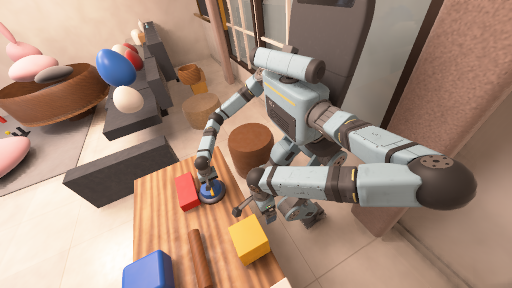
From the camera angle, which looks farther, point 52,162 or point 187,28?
point 187,28

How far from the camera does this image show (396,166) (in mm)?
377

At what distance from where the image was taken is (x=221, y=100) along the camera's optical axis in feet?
11.317

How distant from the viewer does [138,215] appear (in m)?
1.057

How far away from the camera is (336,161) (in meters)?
1.110

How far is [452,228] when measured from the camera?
3.709 feet

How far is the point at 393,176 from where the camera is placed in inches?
14.05

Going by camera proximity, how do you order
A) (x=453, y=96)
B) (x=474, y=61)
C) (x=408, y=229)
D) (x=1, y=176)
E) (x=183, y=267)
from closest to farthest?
(x=474, y=61), (x=453, y=96), (x=183, y=267), (x=408, y=229), (x=1, y=176)

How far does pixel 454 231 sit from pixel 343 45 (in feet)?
4.323

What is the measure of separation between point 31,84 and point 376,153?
5.511 metres

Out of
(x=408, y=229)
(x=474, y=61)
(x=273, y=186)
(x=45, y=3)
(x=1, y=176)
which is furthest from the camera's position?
(x=45, y=3)

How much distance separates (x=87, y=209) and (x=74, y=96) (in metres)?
2.063

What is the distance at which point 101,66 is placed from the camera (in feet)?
6.396

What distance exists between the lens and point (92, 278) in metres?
1.556

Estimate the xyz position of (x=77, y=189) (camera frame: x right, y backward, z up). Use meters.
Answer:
(-1.742, -1.827, -0.444)

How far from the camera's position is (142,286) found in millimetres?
700

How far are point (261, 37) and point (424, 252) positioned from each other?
241.9cm

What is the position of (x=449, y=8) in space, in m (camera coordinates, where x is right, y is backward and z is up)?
(0.632, -0.612, 0.443)

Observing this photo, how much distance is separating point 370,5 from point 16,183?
4.137 meters

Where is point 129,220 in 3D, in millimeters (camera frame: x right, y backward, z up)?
(-1285, -1902, -777)

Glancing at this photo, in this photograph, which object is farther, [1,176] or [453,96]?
[1,176]

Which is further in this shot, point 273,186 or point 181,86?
point 181,86

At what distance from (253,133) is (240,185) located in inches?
23.23
